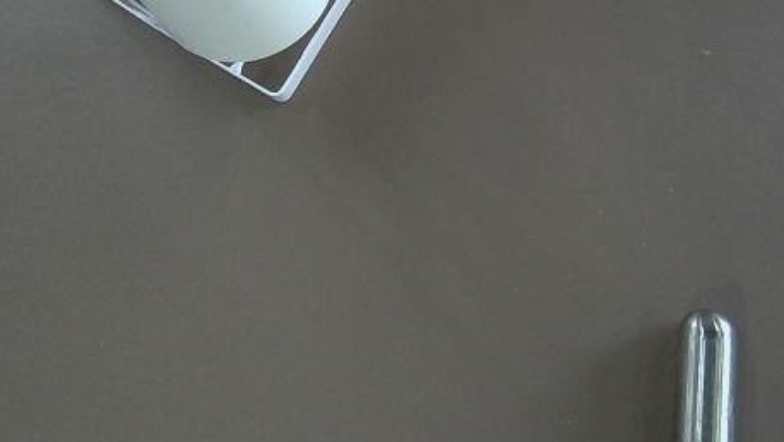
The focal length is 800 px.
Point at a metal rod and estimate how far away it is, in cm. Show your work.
Pixel: (706, 418)
Endpoints: (678, 429), (731, 431)
Apparent size = √((731 − 678)² + (431 − 429)²) = 53 px
Real size ≈ 2.2 cm
Depth = focal length × real size / apparent size = 800 × 2.2 / 53 = 33.2 cm
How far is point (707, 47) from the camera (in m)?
0.38
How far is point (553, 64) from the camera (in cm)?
38.1
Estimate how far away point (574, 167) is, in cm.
37.3
